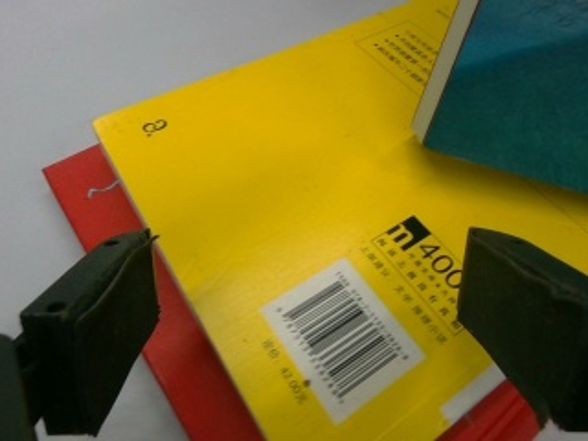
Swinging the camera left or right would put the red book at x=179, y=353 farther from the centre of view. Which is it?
right

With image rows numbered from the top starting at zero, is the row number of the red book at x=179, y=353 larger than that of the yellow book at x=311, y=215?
yes

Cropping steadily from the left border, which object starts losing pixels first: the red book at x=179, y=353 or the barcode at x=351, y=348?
the red book

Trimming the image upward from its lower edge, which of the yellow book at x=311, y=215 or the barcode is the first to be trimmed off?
the barcode

